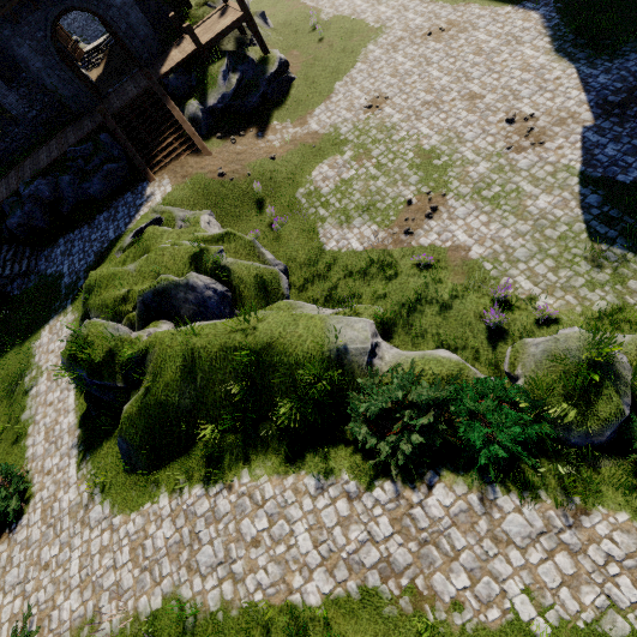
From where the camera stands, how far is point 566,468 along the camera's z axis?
7.05m

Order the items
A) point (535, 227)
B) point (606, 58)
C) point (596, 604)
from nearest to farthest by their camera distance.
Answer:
point (596, 604) < point (535, 227) < point (606, 58)

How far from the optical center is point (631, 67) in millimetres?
13938

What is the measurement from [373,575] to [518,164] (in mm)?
13563

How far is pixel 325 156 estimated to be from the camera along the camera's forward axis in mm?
18271

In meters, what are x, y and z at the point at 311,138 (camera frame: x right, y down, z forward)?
(-0.33, -8.97, 19.46)

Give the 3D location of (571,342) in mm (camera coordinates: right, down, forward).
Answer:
(5259, 506, 7764)

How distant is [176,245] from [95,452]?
7705 millimetres

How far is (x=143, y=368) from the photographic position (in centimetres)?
995

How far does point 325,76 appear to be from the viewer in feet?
71.9

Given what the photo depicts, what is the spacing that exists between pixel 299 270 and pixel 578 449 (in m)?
10.9

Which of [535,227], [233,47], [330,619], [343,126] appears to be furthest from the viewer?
[233,47]

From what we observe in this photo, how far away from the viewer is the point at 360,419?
8.43m

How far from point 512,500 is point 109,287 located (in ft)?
48.2

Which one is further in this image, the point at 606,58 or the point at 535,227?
the point at 606,58

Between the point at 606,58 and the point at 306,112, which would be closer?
the point at 606,58

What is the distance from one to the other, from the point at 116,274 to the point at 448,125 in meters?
14.6

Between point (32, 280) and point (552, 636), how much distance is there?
2351cm

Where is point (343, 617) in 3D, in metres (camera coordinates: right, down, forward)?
(0.46, 5.42, 6.81)

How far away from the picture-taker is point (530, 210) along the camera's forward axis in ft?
40.7

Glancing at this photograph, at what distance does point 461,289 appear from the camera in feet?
38.7

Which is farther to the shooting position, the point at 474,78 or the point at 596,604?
the point at 474,78

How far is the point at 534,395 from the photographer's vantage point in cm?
786
